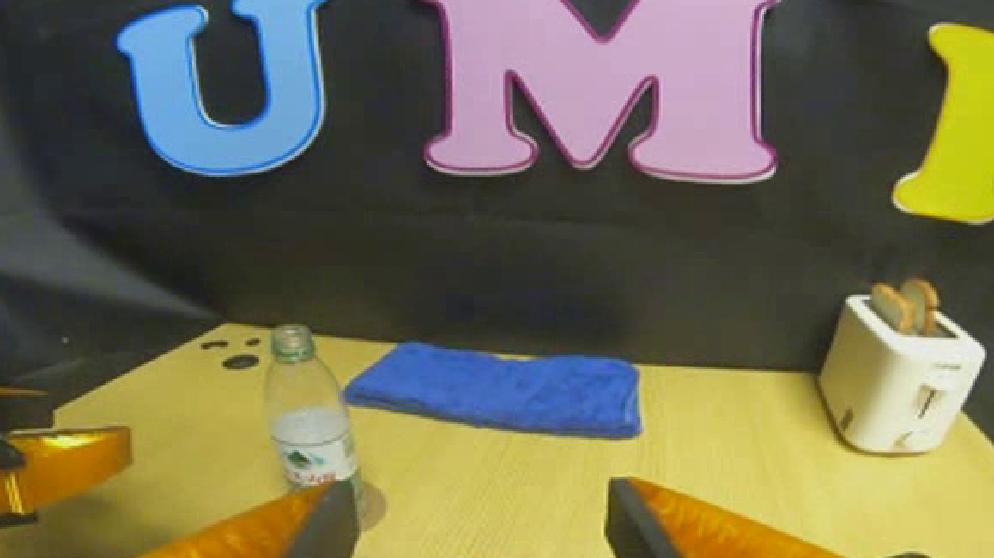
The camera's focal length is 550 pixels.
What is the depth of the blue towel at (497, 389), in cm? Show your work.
Physical size ≈ 35.4 cm
Edges: (357, 377), (638, 401)
Apparent size = √((638 - 357)² + (401 - 377)²) = 282 px
Depth = focal length · physical size / apparent size = 550 · 35.4 / 282 = 69.0 cm
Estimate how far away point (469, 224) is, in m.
0.66
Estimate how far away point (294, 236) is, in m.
0.72
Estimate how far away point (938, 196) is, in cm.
47.3
